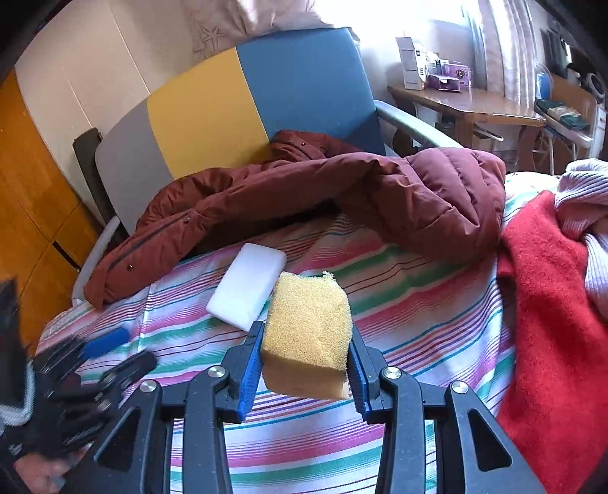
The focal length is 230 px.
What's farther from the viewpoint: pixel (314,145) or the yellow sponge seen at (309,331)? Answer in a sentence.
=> When pixel (314,145) and the yellow sponge seen at (309,331) are compared by camera distance, the farther is pixel (314,145).
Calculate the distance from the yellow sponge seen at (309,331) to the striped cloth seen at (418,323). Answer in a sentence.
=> The yellow sponge seen at (309,331) and the striped cloth seen at (418,323) sit about 13.5cm from each other.
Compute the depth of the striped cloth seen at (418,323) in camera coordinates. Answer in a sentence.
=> The image puts the striped cloth seen at (418,323) at a depth of 18.8cm.
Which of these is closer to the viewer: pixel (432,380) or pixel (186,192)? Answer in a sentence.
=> In this photo, of pixel (432,380) and pixel (186,192), the one closer to the camera is pixel (432,380).
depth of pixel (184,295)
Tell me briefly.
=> From the viewpoint of this photo, pixel (184,295) is 28.9cm away.
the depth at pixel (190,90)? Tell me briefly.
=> The camera sees pixel (190,90) at a depth of 53.7cm.
